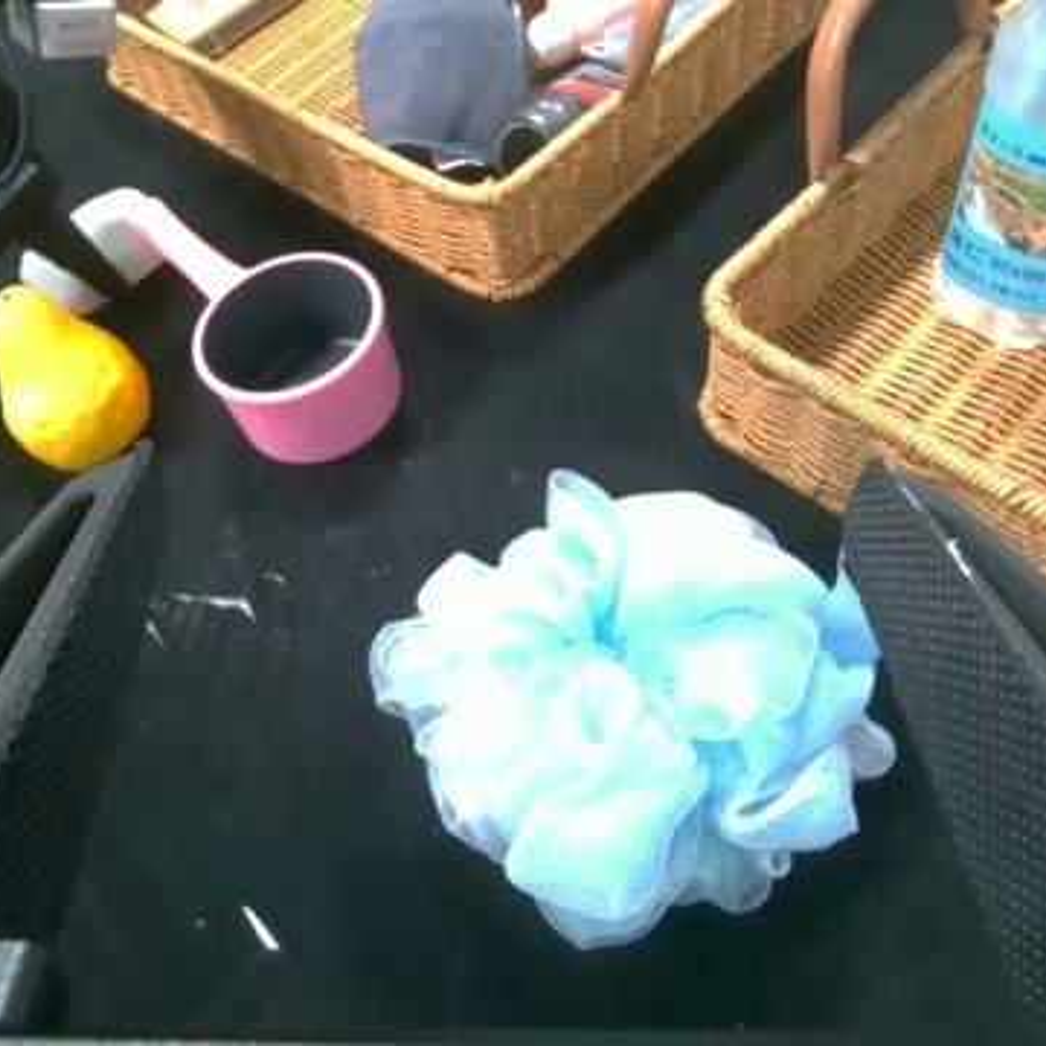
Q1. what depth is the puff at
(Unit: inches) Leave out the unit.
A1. 10.1

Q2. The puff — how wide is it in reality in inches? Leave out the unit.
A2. 5.0

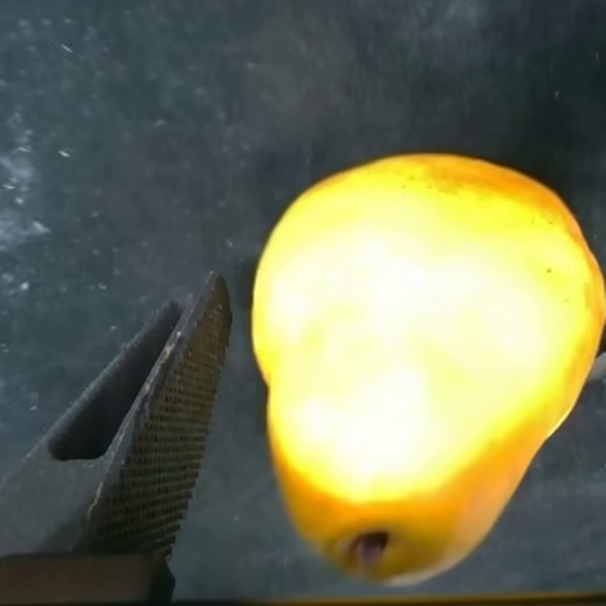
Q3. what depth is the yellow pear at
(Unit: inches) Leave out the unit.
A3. 2.9

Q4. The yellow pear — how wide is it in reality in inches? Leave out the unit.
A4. 2.2

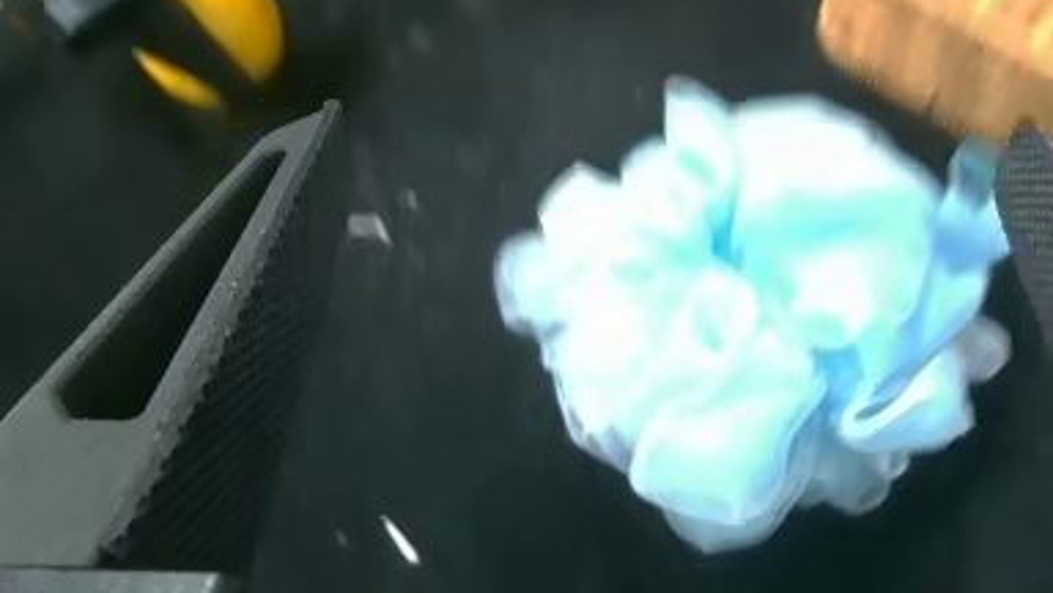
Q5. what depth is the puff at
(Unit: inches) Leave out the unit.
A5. 9.7

